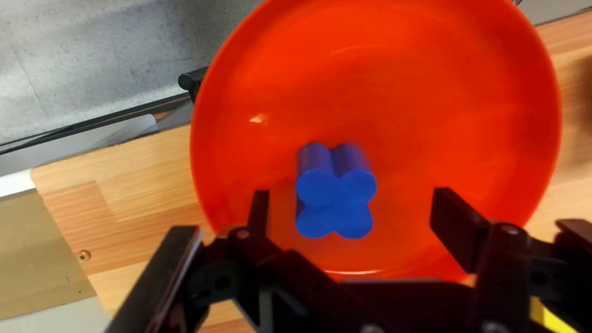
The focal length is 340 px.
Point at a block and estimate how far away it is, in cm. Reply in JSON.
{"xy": [336, 203], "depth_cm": 15.8}
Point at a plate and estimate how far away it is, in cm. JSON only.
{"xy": [416, 115], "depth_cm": 16.8}
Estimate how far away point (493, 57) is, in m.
0.147
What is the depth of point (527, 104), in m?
0.149
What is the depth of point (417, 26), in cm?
15.2
